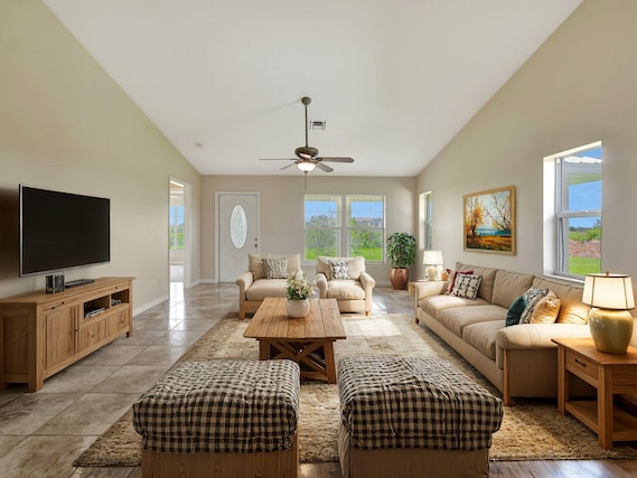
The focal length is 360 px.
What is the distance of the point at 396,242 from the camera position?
7718 millimetres

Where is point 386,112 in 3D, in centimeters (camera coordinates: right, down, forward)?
(99, -185, 524)

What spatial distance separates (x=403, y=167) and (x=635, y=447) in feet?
19.8

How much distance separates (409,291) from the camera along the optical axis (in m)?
7.16

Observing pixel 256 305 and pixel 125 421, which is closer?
pixel 125 421

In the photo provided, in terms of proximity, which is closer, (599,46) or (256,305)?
(599,46)

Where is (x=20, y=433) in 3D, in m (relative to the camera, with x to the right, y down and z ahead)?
(-1.90, 1.24, 2.22)

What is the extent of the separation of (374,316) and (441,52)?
3.52 meters

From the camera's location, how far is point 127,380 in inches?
120

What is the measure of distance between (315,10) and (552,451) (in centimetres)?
391

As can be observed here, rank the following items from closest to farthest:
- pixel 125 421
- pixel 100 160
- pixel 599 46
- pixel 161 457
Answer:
pixel 161 457
pixel 125 421
pixel 599 46
pixel 100 160

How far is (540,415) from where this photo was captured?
256cm

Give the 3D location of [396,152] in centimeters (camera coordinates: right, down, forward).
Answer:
(146, -162, 671)

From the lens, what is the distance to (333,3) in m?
3.32

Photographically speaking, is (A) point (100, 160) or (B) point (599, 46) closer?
(B) point (599, 46)

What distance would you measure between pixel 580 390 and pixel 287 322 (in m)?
2.37

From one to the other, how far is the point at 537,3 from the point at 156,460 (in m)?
4.43

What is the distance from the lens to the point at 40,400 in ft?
8.76

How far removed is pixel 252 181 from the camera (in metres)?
8.12

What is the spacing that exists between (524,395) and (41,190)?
436cm

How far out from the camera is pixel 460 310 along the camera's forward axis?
3.87 metres

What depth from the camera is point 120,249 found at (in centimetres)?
472

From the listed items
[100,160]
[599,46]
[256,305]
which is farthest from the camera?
[256,305]
